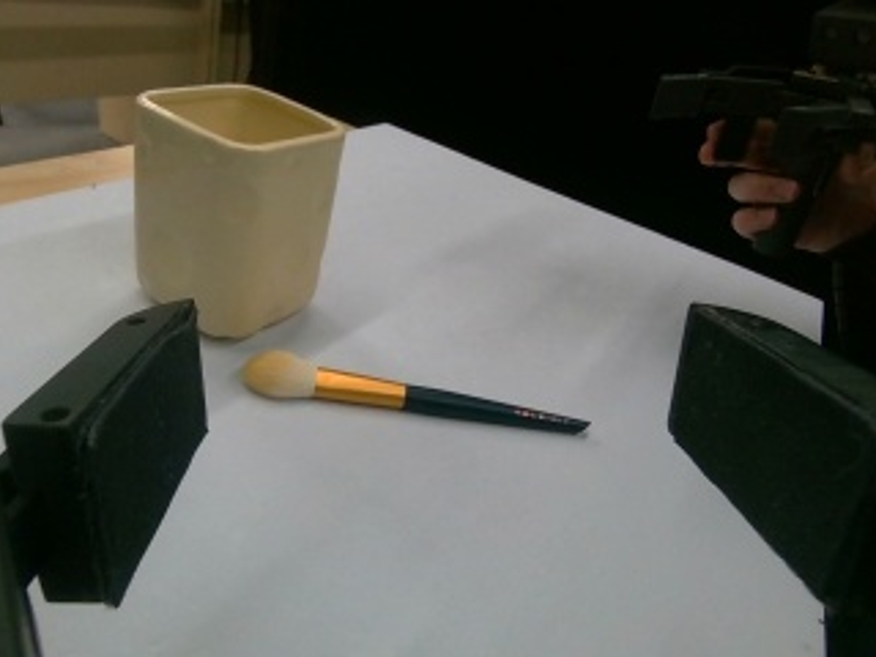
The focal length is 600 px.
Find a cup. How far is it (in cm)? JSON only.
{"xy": [239, 151], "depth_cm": 25.7}
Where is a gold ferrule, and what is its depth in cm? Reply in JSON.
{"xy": [343, 387], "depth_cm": 29.9}
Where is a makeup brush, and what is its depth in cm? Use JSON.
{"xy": [283, 376], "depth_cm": 29.1}
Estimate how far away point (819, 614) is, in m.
0.26
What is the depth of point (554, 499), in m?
0.28
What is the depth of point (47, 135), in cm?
203.5
